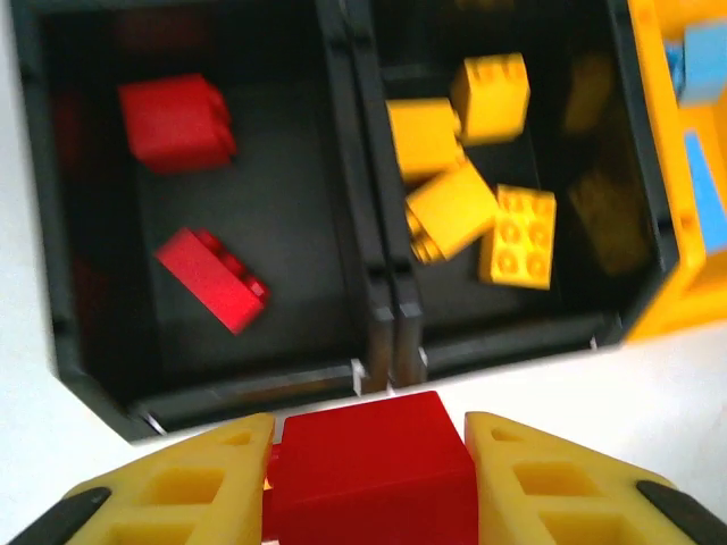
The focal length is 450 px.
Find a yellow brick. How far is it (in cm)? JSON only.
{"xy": [491, 87], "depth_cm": 22.4}
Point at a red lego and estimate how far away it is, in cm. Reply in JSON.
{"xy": [177, 119], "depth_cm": 20.4}
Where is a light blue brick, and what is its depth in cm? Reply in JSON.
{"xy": [705, 40], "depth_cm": 24.2}
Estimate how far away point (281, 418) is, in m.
0.209
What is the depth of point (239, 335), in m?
0.232
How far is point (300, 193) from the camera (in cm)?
23.9
